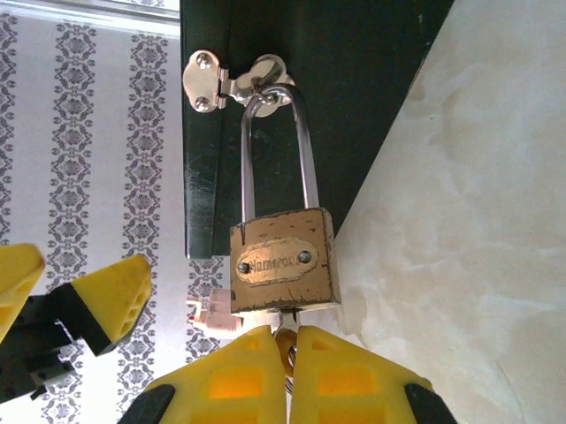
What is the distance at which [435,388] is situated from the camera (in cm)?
11.3

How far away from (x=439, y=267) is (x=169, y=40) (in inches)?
30.12

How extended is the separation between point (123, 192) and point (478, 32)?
0.706 m

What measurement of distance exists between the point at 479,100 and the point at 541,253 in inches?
1.84

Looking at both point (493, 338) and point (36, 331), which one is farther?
point (36, 331)

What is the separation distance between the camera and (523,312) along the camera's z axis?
8.3cm

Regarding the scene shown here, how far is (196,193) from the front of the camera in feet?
0.562

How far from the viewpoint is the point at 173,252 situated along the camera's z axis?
2.361 ft

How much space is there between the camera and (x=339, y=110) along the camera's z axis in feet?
0.457

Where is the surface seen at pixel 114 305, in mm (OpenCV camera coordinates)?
(-126, 67, 258)

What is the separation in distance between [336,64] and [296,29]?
2.0 cm

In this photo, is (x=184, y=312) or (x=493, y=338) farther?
(x=184, y=312)

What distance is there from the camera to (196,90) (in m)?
0.121

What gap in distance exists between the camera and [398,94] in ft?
0.446

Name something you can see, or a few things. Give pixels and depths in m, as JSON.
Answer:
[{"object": "key", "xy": [285, 339], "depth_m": 0.084}, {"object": "brass padlock", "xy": [283, 260], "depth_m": 0.091}, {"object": "silver hasp", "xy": [237, 79], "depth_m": 0.119}]

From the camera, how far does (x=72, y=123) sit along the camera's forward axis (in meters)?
0.674

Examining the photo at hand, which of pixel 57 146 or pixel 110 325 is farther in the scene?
pixel 57 146

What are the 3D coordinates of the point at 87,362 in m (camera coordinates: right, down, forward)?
(-0.388, 0.291, 0.681)
